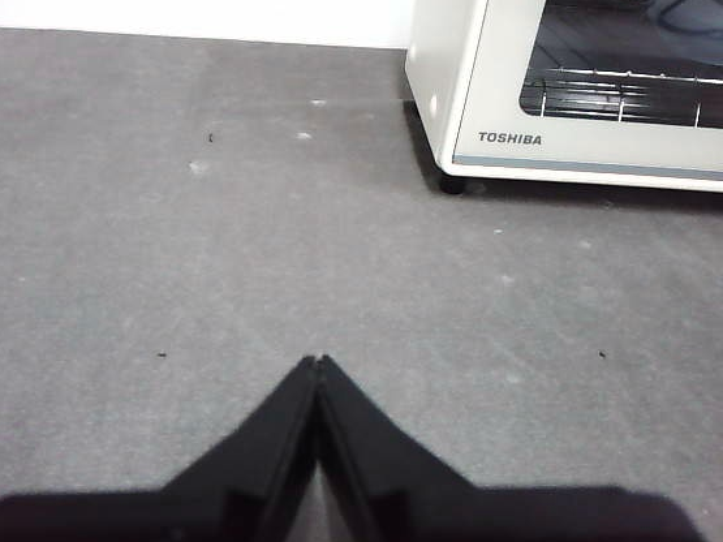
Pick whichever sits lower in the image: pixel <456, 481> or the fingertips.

Pixel <456, 481>

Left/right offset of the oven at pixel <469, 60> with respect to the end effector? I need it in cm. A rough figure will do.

9 cm right

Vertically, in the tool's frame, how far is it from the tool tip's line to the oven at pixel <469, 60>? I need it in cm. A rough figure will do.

6 cm up

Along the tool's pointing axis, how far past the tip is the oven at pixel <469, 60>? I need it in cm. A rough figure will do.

Approximately 26 cm

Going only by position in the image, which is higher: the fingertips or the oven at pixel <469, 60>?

The oven at pixel <469, 60>

